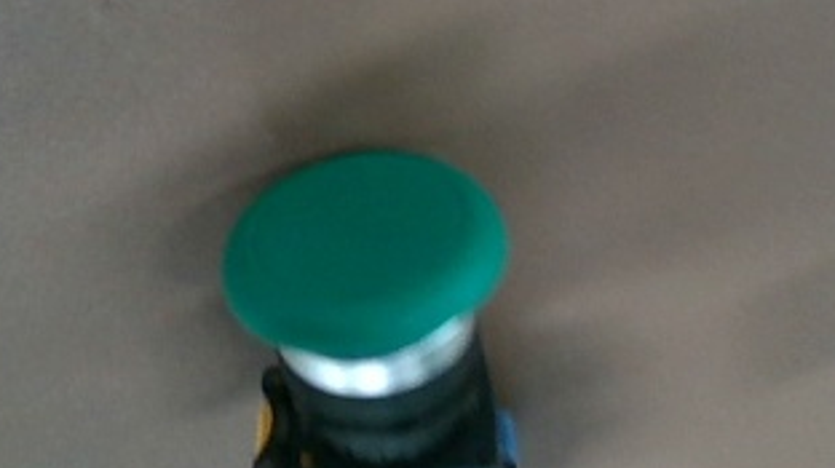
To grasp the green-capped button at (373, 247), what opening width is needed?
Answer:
4 centimeters
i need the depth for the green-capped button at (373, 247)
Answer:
14 centimeters
